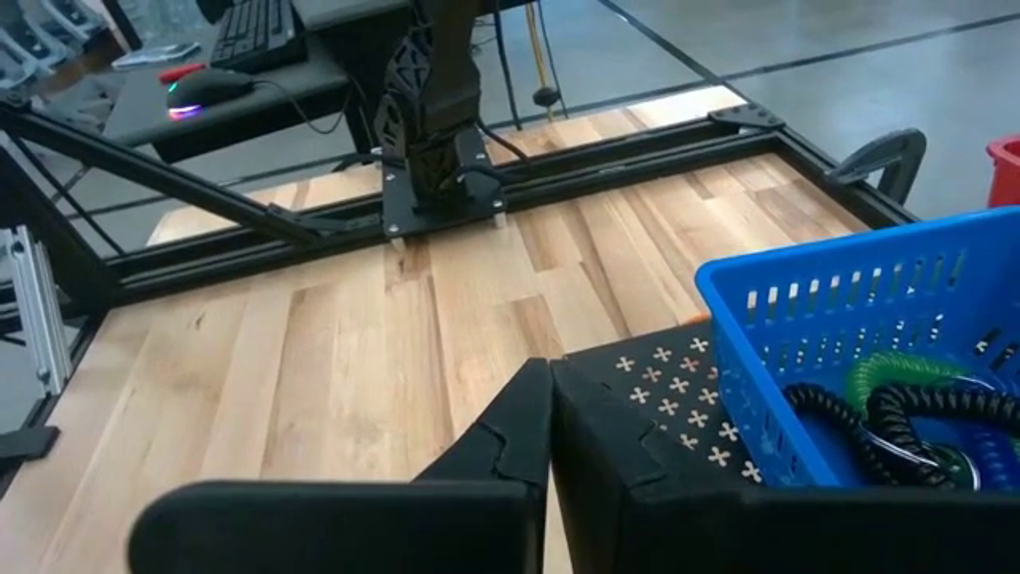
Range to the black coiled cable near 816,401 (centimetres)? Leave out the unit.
17.4
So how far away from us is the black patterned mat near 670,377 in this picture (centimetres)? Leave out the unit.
20.5
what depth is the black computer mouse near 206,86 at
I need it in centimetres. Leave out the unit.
73.8
